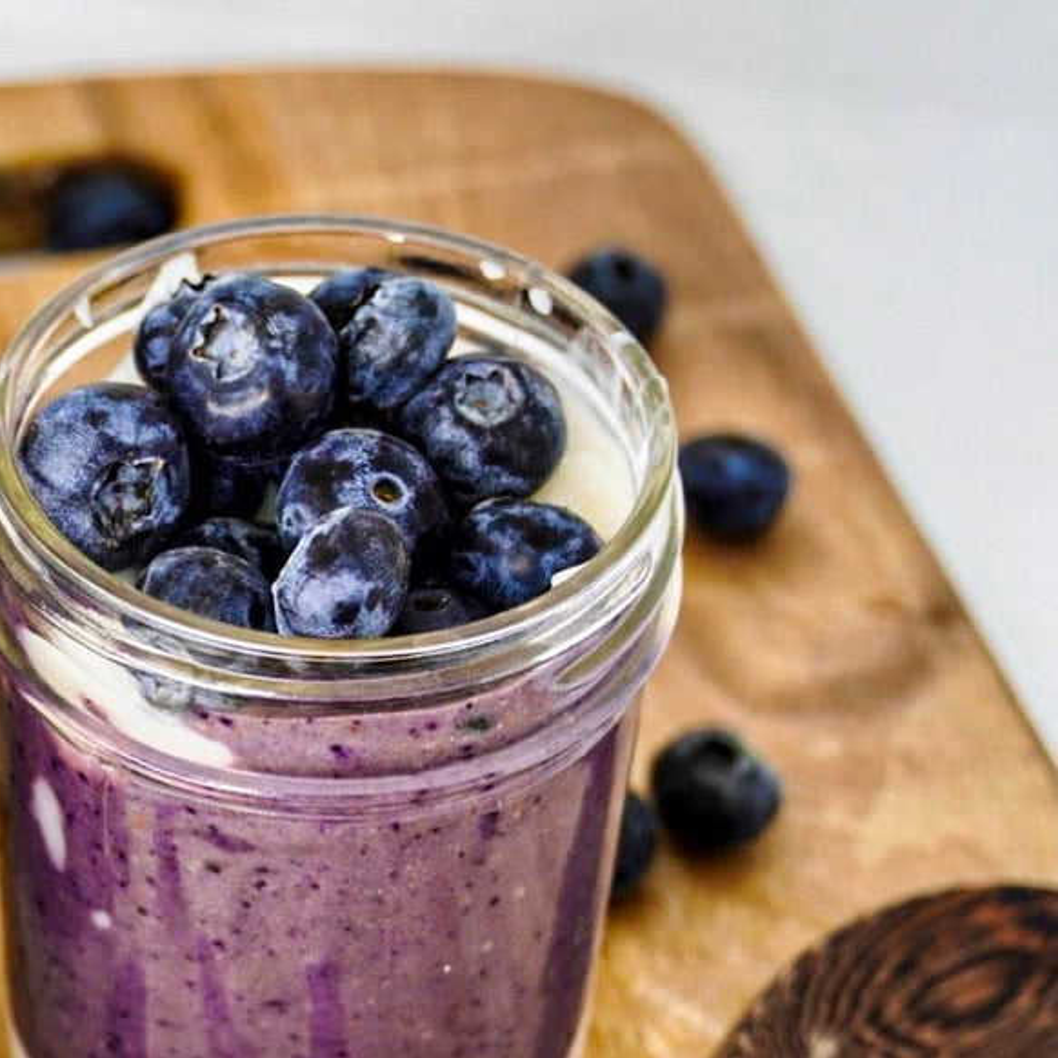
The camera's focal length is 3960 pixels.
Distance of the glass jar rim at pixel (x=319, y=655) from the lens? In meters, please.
0.376
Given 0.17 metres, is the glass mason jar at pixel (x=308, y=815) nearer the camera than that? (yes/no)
No.
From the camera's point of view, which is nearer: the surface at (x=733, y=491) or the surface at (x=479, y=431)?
surface at (x=479, y=431)
